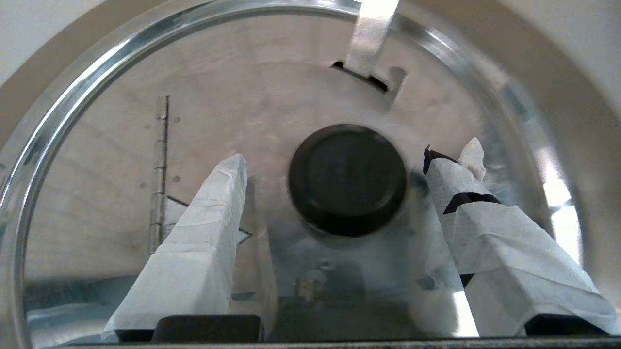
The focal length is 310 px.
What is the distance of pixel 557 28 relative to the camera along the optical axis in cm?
15.8

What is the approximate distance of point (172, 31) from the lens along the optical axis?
151mm

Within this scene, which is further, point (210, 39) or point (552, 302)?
point (210, 39)

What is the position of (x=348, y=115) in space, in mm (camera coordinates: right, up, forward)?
(16, 27, 140)

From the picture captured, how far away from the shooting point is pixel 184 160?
0.135m

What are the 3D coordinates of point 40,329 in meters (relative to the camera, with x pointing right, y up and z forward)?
(-0.100, -0.057, 0.114)

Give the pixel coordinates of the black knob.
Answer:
[347, 177]

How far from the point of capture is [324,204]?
11.9cm

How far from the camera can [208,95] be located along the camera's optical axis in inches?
5.70

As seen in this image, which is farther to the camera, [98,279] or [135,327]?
[98,279]

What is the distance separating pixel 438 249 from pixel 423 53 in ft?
0.300

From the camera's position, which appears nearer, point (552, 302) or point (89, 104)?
point (552, 302)

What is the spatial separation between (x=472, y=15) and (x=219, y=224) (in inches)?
6.42

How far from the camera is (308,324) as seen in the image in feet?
0.378

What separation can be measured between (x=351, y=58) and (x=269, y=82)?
4.0cm

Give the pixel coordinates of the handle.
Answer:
(370, 33)

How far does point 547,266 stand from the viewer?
2.76 inches

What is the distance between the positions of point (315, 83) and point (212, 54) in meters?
0.053

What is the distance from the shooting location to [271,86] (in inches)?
5.73
